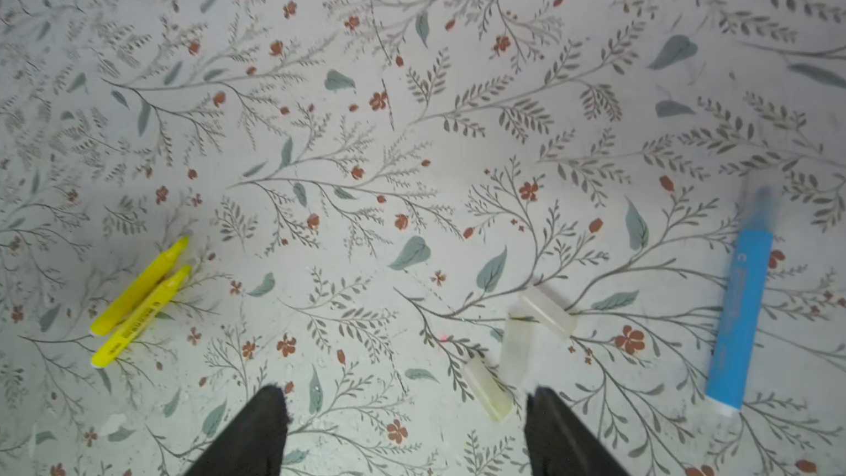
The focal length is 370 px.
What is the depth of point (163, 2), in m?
0.431
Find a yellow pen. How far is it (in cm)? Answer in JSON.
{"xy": [125, 304], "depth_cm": 34.3}
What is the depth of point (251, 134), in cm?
35.4
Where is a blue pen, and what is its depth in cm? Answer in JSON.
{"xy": [725, 389], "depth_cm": 20.5}
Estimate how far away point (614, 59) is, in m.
0.270
